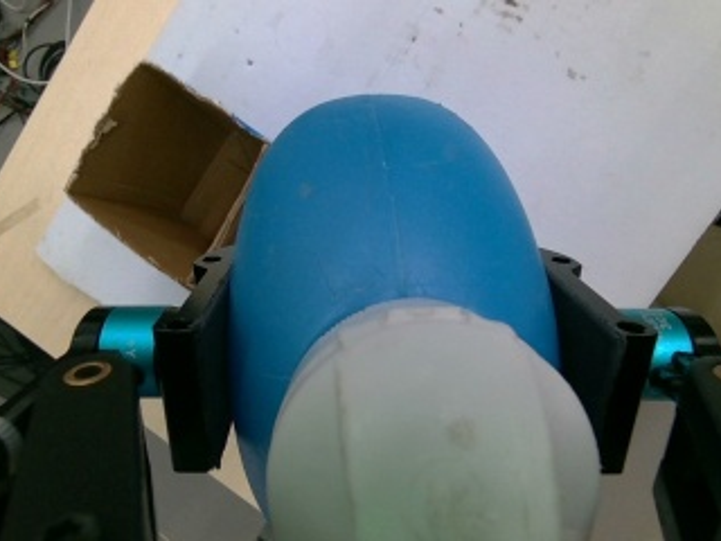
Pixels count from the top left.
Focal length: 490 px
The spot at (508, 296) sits 86 mm from the camera.
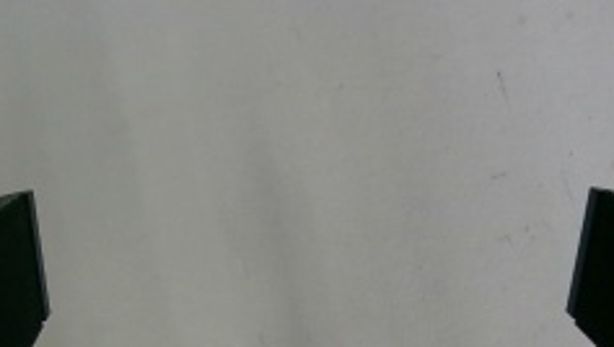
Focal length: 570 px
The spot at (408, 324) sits 250 mm from the camera.
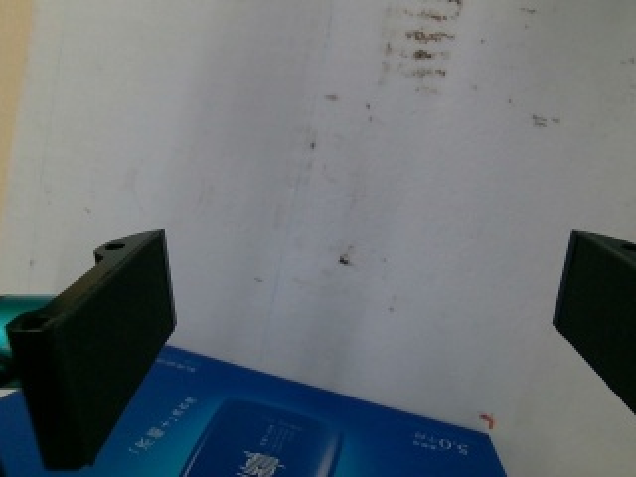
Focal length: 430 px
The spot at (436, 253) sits 268 mm from the camera.
